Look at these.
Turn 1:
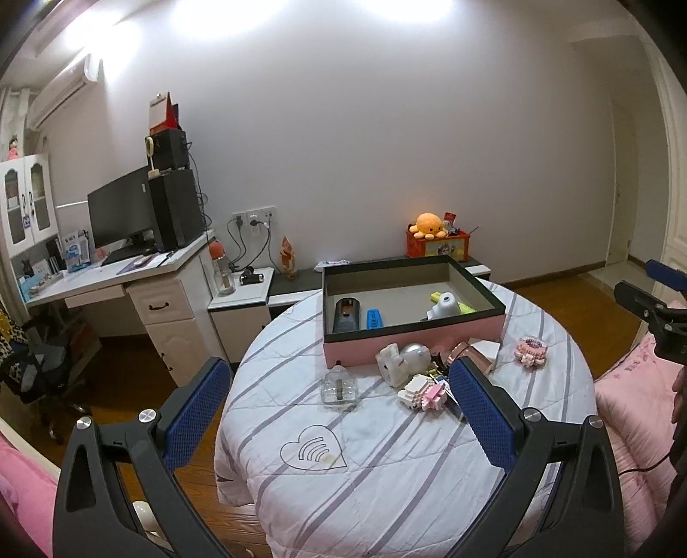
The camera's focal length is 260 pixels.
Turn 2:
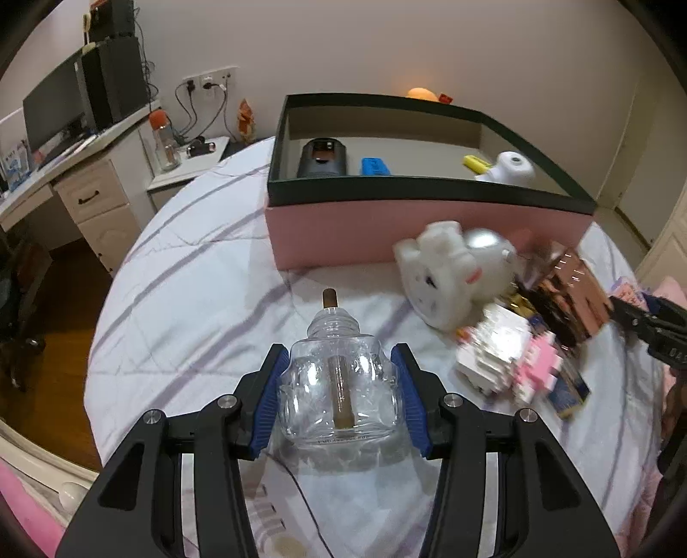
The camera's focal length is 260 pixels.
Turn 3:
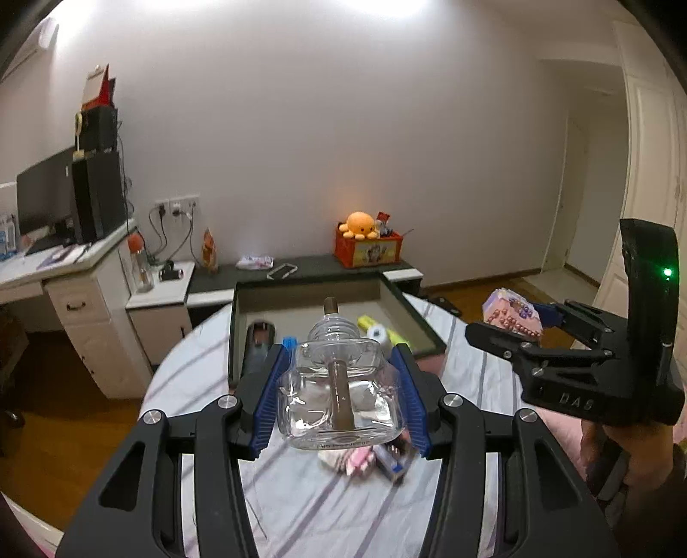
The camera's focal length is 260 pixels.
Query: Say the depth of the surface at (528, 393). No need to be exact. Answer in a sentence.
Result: The surface at (528, 393) appears at a camera distance of 97mm.
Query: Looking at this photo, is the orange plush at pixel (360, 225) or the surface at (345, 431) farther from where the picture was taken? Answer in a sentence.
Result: Between the orange plush at pixel (360, 225) and the surface at (345, 431), the more distant from the lens is the orange plush at pixel (360, 225).
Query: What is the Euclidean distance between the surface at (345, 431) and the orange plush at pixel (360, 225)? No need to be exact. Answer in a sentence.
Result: distance from the surface at (345, 431) to the orange plush at pixel (360, 225) is roughly 1250mm
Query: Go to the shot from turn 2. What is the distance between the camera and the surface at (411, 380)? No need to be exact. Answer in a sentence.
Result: Measured from the camera, the surface at (411, 380) is 86mm away.
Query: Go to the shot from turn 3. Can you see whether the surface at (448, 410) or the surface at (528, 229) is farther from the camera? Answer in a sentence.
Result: Of the surface at (448, 410) and the surface at (528, 229), the more remote from the camera is the surface at (528, 229).
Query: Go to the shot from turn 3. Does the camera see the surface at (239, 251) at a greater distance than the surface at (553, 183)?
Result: no
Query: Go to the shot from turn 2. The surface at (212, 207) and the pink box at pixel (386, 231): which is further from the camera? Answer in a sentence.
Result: For the surface at (212, 207) versus the pink box at pixel (386, 231), the deeper object is the surface at (212, 207).
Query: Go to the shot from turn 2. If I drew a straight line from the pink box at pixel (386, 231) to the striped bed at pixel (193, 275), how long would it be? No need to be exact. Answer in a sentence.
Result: The pink box at pixel (386, 231) and the striped bed at pixel (193, 275) are 119mm apart.
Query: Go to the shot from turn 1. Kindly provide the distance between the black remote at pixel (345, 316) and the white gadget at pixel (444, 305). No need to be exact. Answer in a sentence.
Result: The segment joining the black remote at pixel (345, 316) and the white gadget at pixel (444, 305) has a length of 165mm.
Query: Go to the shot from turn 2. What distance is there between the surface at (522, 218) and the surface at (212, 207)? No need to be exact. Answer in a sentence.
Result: From the surface at (522, 218) to the surface at (212, 207) it is 233mm.
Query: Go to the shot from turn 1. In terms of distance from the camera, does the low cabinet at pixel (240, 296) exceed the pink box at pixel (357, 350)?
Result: yes
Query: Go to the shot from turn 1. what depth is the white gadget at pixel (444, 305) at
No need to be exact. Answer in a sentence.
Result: The image puts the white gadget at pixel (444, 305) at a depth of 373mm.
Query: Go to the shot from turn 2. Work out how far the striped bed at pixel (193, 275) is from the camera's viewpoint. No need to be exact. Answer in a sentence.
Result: The striped bed at pixel (193, 275) sits 148mm from the camera.
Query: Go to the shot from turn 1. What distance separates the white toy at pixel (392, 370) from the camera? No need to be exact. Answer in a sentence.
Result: The white toy at pixel (392, 370) appears at a camera distance of 301mm.
